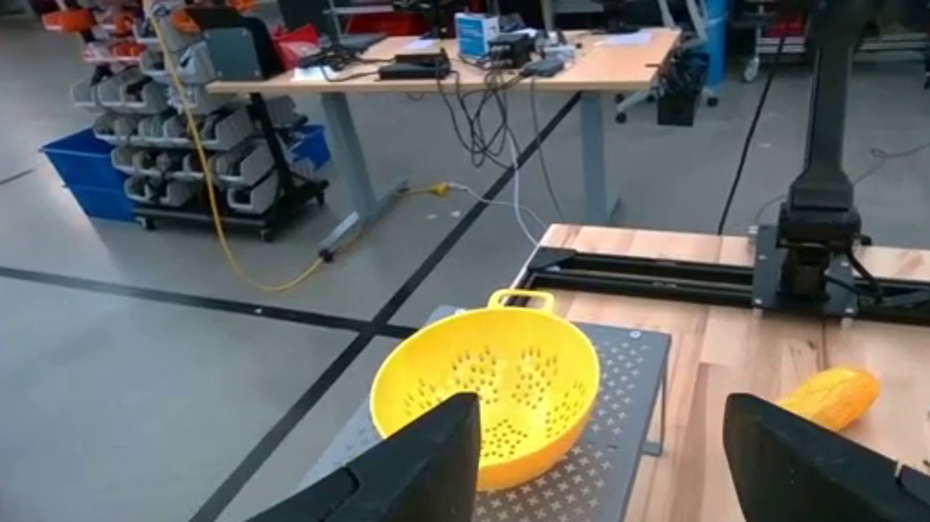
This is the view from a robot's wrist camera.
gap between jaw tips and the yellow colander?
around 34.7 cm

